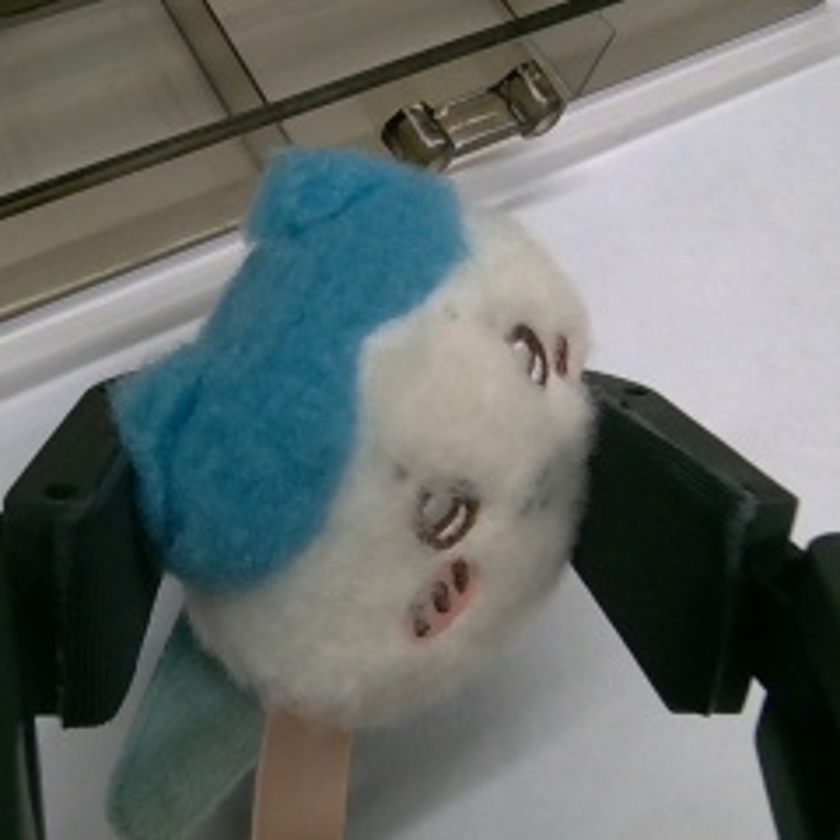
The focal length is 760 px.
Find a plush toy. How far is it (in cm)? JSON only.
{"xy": [358, 428], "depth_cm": 7.0}
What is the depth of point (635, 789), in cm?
11.6
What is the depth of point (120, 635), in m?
0.078
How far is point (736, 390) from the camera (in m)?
0.143
